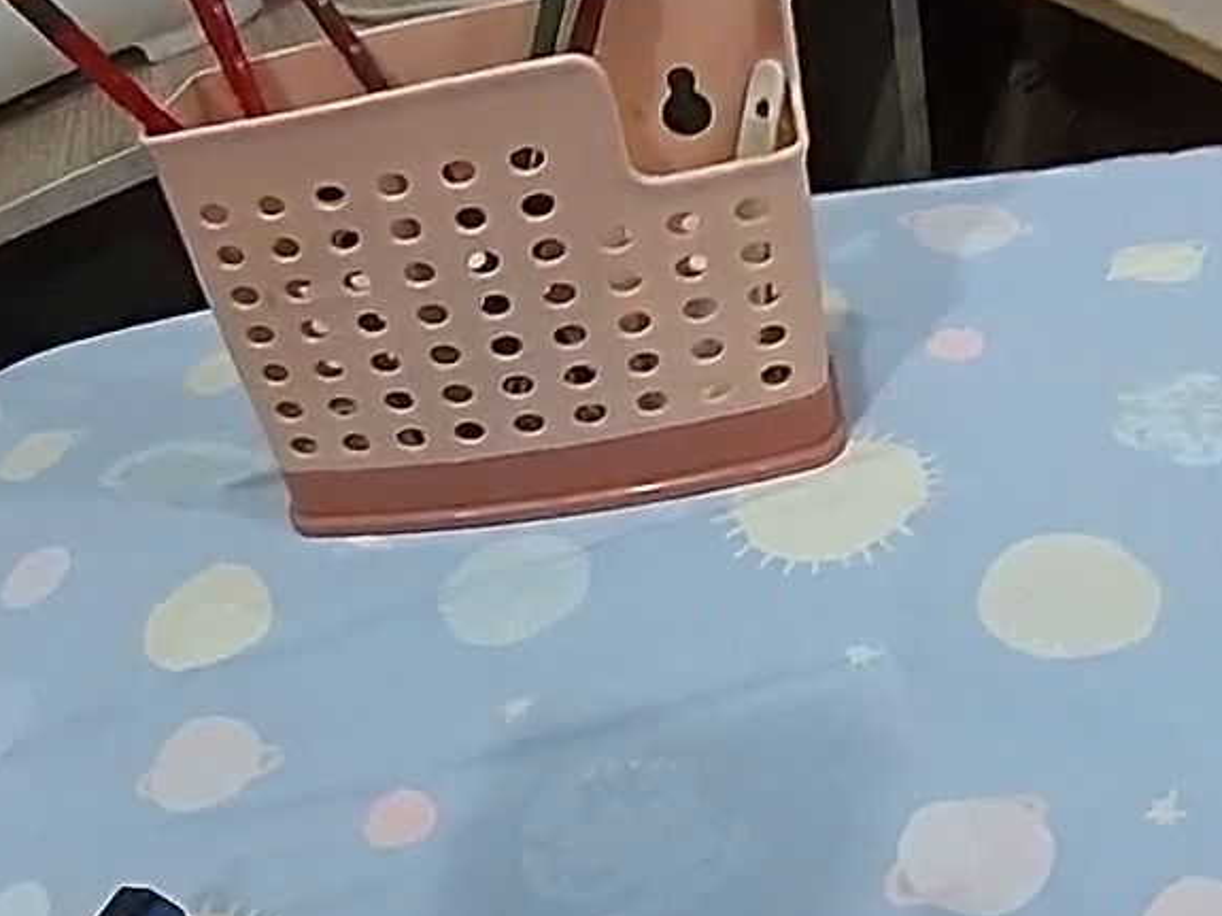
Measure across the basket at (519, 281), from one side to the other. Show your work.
True size ≈ 15.8 cm
Opposite edges: (458, 11), (541, 514)
Size in the image = √((541 - 458)² + (514 - 11)²) = 510 px
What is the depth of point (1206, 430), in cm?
39.1
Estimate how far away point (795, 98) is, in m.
0.369
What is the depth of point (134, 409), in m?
0.499
